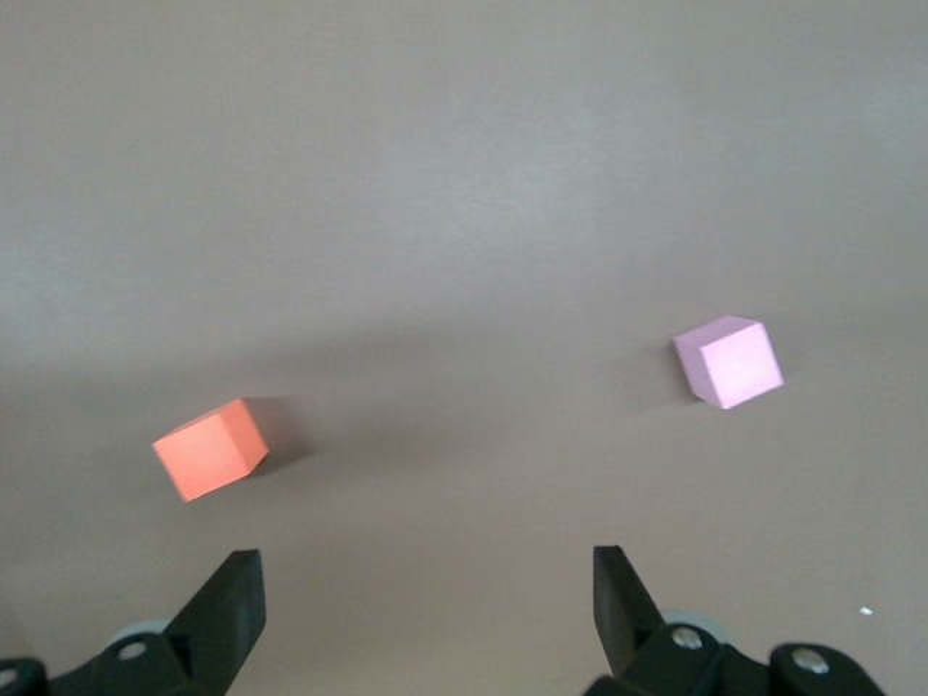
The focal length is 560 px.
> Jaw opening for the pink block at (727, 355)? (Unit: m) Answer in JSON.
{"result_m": 0.076}
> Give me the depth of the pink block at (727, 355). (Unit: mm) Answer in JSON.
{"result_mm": 490}
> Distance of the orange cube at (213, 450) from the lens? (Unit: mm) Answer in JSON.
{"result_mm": 475}
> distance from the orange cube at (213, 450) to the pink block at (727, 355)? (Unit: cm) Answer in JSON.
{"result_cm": 45.1}
